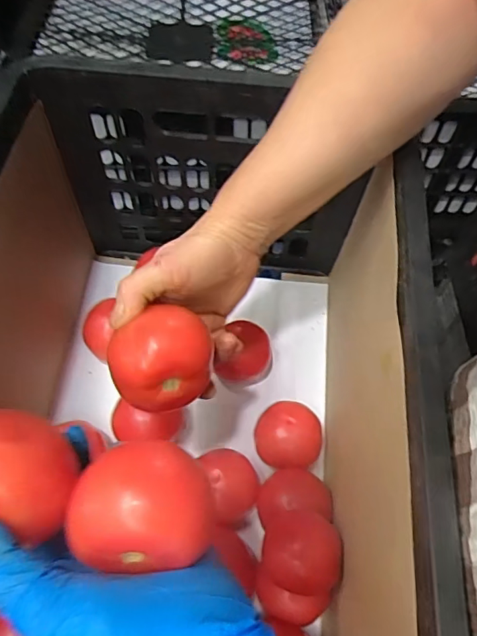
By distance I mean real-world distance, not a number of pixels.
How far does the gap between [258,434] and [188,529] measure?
28.1 cm

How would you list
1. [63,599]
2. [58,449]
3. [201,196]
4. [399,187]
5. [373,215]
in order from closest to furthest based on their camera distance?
1. [63,599]
2. [58,449]
3. [399,187]
4. [373,215]
5. [201,196]

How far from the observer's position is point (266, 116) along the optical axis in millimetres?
437

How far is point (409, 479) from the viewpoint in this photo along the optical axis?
27.4cm

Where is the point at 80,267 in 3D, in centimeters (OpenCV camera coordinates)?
(-18.6, -5.9, 58.6)

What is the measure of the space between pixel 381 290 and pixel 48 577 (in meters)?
0.28

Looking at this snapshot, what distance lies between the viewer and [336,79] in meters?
0.30

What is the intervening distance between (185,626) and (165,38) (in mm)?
855

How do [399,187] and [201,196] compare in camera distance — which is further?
[201,196]

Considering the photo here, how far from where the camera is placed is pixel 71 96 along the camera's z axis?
17.10 inches

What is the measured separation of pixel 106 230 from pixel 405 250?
387 millimetres

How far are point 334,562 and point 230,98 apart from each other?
38.5 centimetres

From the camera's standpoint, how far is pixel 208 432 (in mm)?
526

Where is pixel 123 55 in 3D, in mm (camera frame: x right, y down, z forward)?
(-181, -413, 782)

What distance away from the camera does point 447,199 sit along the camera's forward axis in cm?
90.5

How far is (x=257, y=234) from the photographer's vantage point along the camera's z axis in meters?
0.36

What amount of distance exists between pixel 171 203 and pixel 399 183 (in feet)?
0.89

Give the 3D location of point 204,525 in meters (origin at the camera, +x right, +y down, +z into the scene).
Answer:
(-0.015, 0.094, 0.224)

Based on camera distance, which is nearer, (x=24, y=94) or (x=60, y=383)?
(x=24, y=94)

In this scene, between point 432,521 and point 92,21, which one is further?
point 92,21

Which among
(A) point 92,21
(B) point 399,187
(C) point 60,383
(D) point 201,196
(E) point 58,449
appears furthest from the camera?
(A) point 92,21

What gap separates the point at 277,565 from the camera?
0.39 m

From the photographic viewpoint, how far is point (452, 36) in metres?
0.28
